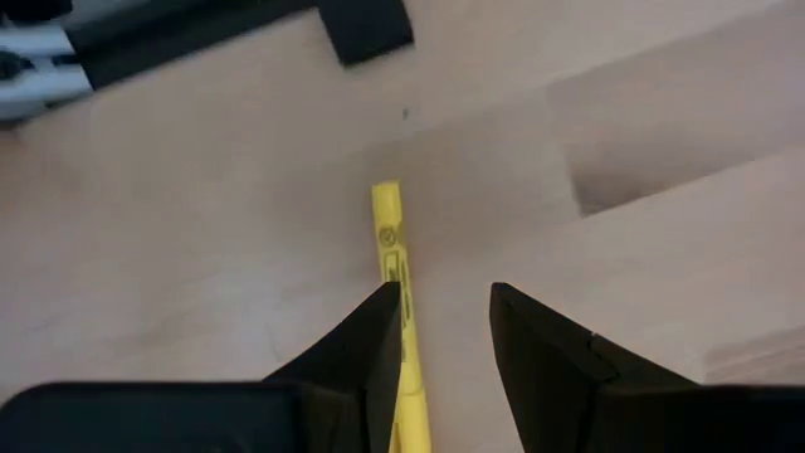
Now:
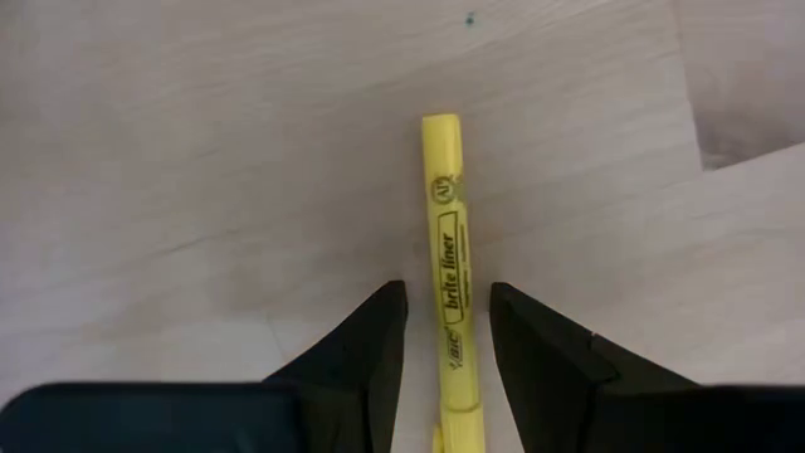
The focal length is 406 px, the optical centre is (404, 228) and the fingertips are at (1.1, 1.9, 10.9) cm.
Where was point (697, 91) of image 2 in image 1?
[574, 160]
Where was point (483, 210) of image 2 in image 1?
[418, 250]
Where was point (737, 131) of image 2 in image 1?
[606, 187]
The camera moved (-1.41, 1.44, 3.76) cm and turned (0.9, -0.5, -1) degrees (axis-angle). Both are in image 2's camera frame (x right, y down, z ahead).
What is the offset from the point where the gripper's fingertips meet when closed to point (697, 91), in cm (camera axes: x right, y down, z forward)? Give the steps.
In image 1: (574, 160)
Lens distortion: small
Corrected for the turn = (574, 160) rotated by (-0.9, 0.5, 1) degrees = (579, 169)
Parallax in x = 579 - 697 = -118 px
Pixels from centre = 579 - 404 = 175 px
Depth = (focal length × move right - pixels from centre × move ahead) / parallax = (406 × (-1.41) - 175 × 3.76) / (-118) = (-572.46 - 658) / (-118) = -1230.46 / (-118) = 10.4 cm
Right of the camera = (x - centre x) × depth / focal length = (697 - 404) × 10.4 / 406 = 7.5 cm
Down from the camera = (y - centre y) × depth / focal length = (91 - 228) × 10.4 / 406 = -3.5 cm
Offset = (right, down, depth) - fingertips = (7.5, -3.5, 10.4) - (1.1, 1.9, 10.9) = (6.4, -5.4, -0.5) cm
Would closing now pinch that exact spot? no
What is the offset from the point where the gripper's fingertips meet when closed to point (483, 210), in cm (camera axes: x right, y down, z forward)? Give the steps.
In image 1: (418, 250)
Lens distortion: small
Corrected for the turn = (418, 250) rotated by (-0.9, 0.5, 1) degrees = (421, 257)
Parallax in x = 421 - 483 = -62 px
Pixels from centre = 421 - 404 = 17 px
Depth = (focal length × move right - pixels from centre × move ahead) / parallax = (406 × (-1.41) - 17 × 3.76) / (-62) = (-572.46 - 63.92) / (-62) = -636.38 / (-62) = 10.3 cm
Right of the camera = (x - centre x) × depth / focal length = (483 - 404) × 10.3 / 406 = 2.0 cm
Down from the camera = (y - centre y) × depth / focal length = (210 - 228) × 10.3 / 406 = -0.5 cm
Offset = (right, down, depth) - fingertips = (2.0, -0.5, 10.3) - (1.1, 1.9, 10.9) = (0.9, -2.4, -0.6) cm
Would closing now pinch that exact spot? no
